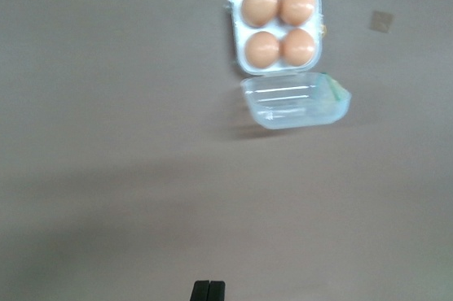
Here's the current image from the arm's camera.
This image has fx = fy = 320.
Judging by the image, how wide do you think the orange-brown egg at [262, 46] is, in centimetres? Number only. 3.8
